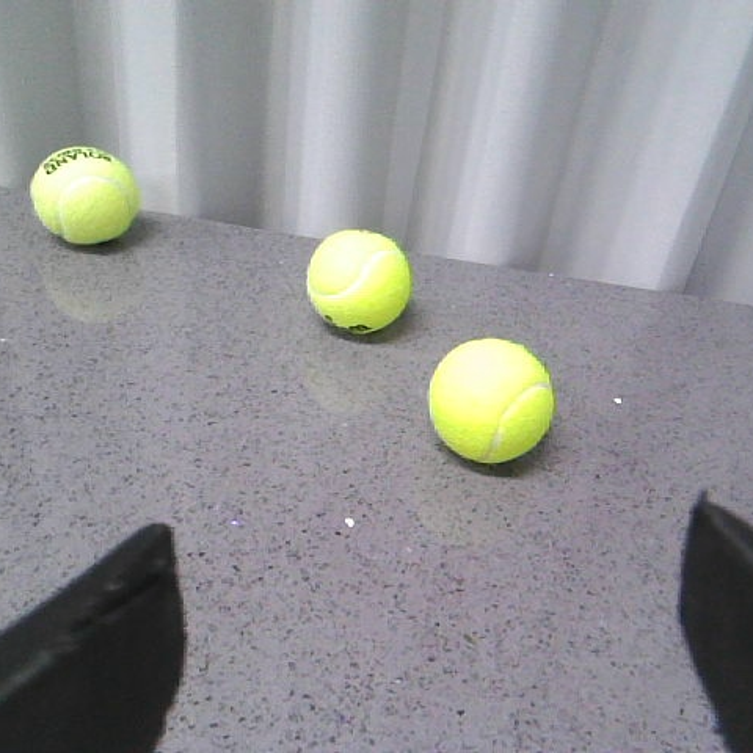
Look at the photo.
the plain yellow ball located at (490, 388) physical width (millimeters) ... 66
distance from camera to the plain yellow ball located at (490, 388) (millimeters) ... 390
